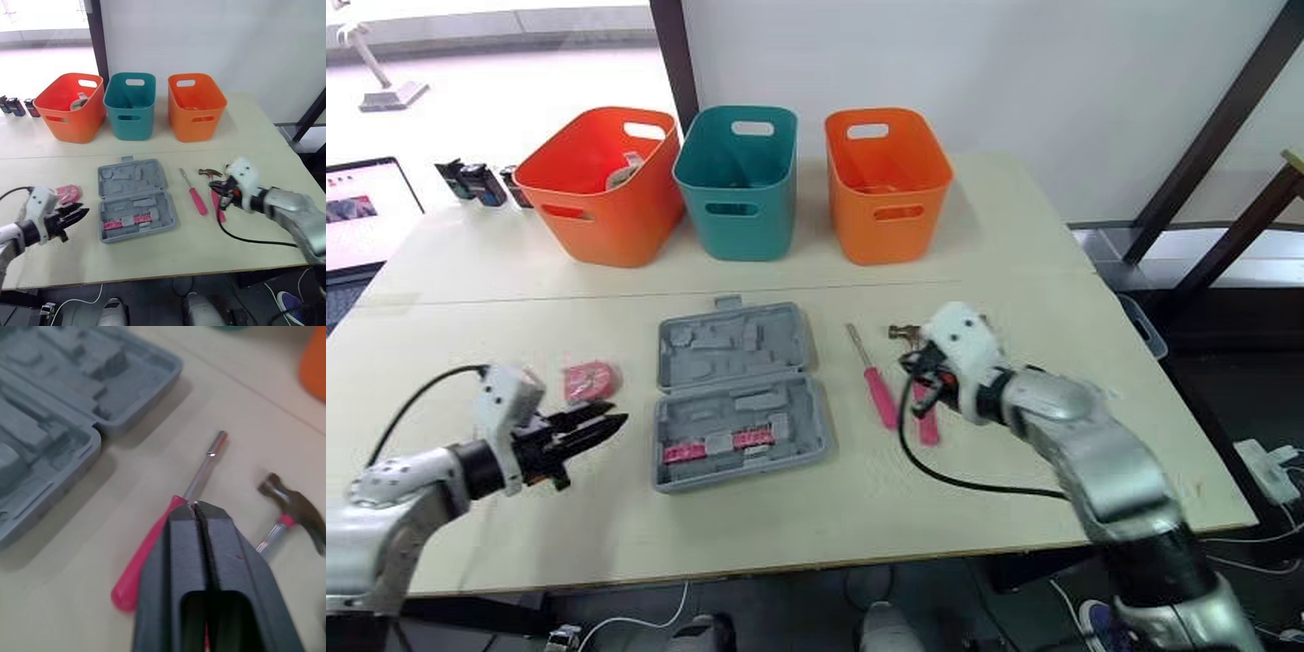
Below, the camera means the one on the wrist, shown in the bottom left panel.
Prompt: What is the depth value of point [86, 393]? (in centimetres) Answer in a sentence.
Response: The depth is 25.1 cm.

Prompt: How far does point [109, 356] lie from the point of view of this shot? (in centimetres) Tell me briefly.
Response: Looks like 26.8 cm.

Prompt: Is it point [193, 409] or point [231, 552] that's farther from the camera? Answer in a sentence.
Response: Point [193, 409], it's more distant.

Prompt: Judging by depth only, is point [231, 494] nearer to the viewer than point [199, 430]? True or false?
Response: true

